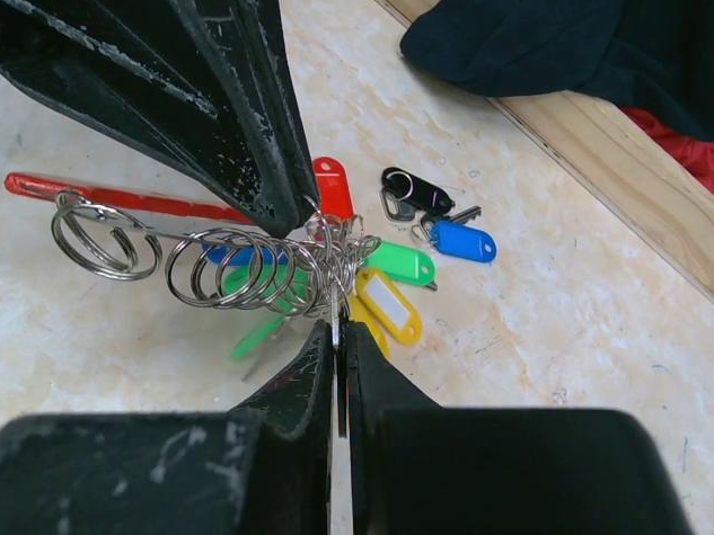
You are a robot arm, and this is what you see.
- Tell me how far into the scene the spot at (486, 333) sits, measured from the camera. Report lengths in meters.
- 0.258 m
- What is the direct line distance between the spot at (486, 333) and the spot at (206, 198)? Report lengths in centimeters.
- 17.2 cm
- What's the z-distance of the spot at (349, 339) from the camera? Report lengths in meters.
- 0.124 m
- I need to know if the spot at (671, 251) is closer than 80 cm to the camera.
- yes
